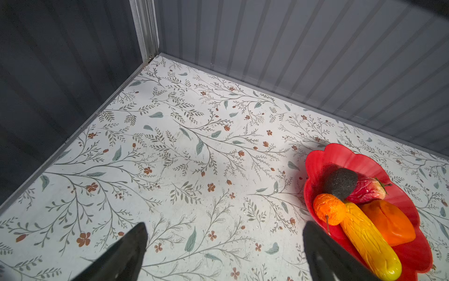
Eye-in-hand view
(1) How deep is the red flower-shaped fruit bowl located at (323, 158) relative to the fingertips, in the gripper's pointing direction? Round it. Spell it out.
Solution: Twenty-four centimetres.
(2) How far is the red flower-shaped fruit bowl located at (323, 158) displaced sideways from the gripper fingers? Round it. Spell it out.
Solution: Right twenty-three centimetres.
